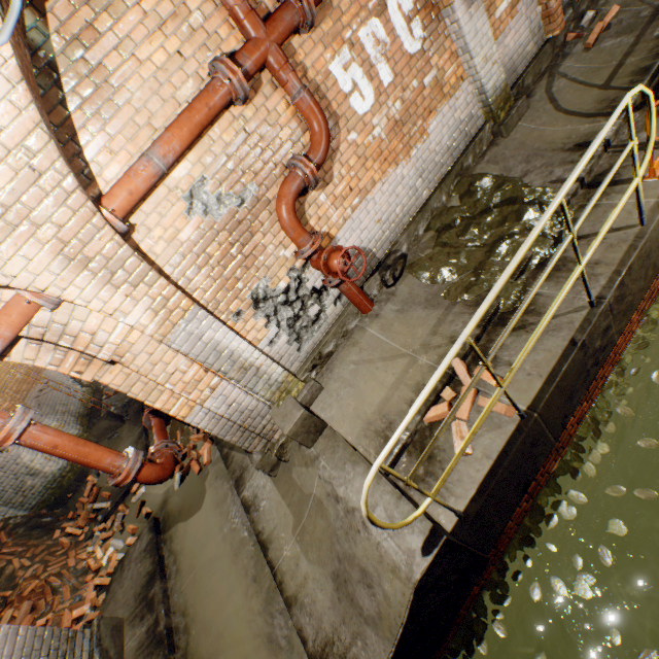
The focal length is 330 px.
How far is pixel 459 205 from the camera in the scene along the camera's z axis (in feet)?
14.9

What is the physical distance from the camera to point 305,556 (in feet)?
11.5

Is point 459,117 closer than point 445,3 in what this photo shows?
No

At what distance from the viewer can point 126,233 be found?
2.82 metres

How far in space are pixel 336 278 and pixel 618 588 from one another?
635 centimetres

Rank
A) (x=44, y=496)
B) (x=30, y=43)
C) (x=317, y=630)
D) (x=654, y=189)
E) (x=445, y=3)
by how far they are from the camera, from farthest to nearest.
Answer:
1. (x=44, y=496)
2. (x=445, y=3)
3. (x=654, y=189)
4. (x=317, y=630)
5. (x=30, y=43)

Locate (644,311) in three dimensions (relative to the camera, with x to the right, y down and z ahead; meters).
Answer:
(3.61, -0.21, 3.78)

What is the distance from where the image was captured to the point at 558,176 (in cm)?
408

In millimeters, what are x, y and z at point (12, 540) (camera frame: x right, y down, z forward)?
(-6573, 4371, 6840)

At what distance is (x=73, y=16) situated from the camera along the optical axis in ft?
8.00

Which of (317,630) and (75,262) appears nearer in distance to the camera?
(75,262)

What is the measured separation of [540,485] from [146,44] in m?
5.49

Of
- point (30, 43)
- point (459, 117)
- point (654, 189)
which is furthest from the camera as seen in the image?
point (459, 117)

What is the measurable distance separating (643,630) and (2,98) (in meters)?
8.99

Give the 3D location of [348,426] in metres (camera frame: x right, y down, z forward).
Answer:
(0.22, 1.14, 3.85)

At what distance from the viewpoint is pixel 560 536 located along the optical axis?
428 cm

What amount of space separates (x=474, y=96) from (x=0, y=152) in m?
5.26

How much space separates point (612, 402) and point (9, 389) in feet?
41.9

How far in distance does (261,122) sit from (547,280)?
11.1 ft

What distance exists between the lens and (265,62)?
305cm

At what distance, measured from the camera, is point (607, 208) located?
354 cm

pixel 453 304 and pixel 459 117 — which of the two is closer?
pixel 453 304

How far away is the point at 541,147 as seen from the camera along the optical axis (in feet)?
14.7
